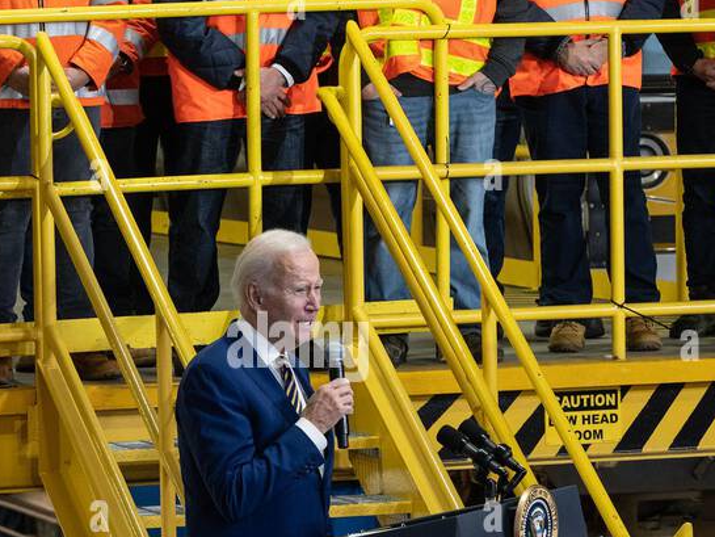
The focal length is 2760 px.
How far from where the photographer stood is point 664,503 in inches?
503

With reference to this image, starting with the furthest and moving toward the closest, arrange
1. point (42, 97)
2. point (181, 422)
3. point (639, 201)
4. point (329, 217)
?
point (329, 217), point (639, 201), point (42, 97), point (181, 422)

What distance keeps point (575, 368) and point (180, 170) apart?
160 cm

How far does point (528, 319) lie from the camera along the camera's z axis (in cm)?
994

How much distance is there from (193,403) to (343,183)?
2.32 m

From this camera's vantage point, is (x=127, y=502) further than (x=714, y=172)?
No

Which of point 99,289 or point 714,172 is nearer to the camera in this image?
point 99,289

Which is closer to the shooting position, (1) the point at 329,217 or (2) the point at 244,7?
(2) the point at 244,7

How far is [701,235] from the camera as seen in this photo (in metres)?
10.8

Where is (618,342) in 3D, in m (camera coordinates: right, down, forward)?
(0.92, 0.26, 9.71)

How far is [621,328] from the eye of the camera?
31.8ft

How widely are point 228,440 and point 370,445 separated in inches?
80.0

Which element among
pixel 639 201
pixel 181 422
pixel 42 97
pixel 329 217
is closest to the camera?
pixel 181 422

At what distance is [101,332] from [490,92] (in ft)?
5.74

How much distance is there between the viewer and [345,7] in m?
9.51

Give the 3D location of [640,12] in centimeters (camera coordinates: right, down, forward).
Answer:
(109, -98, 1072)

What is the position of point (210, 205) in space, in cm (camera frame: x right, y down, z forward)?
(-52, -22, 976)

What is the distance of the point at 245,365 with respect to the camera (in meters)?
7.15

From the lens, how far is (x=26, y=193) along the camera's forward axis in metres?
9.05

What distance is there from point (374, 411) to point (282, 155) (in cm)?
134

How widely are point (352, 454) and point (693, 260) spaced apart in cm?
222

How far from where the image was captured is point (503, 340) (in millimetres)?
10663

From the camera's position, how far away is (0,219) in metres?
9.30
